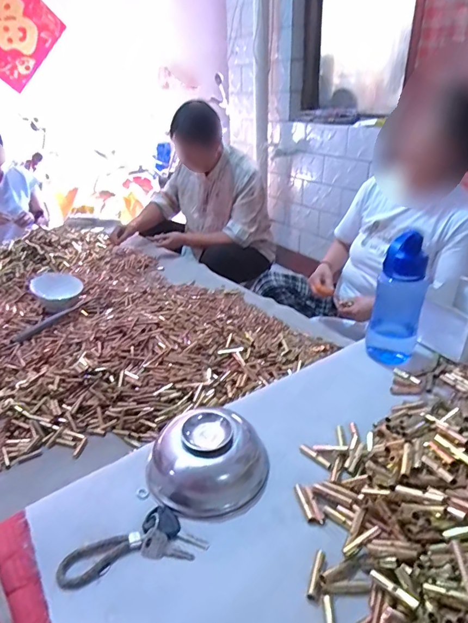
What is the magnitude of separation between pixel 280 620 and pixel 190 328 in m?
0.780

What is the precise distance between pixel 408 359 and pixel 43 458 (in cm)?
68.3

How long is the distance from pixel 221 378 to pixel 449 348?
44.1cm

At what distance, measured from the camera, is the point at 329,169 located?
6.508 ft

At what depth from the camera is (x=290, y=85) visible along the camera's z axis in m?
2.131

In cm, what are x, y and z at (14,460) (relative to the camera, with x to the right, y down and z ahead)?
(-40.8, 27.8, 78.1)

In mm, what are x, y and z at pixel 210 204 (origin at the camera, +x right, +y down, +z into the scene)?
(-99, -457, 1792)

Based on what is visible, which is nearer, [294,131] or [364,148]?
[364,148]

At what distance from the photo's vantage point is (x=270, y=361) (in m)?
0.995

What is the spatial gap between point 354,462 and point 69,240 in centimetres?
148.7

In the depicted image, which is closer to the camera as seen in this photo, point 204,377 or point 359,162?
point 204,377

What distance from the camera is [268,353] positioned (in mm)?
1020

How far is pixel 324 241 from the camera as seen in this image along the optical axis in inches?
86.61

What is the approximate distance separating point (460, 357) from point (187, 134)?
4.333 feet

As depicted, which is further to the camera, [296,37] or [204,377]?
[296,37]

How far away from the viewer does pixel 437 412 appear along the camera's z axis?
0.551 metres

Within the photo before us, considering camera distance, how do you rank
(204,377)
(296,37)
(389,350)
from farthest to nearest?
(296,37) > (204,377) > (389,350)

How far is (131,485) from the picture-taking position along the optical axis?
1.570ft

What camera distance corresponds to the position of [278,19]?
2088 millimetres

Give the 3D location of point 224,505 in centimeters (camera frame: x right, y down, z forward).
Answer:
(-1.0, 21.0, 45.5)

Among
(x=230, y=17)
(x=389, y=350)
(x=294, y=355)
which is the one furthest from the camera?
(x=230, y=17)

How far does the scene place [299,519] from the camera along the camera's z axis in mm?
444

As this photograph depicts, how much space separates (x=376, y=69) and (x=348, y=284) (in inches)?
53.29
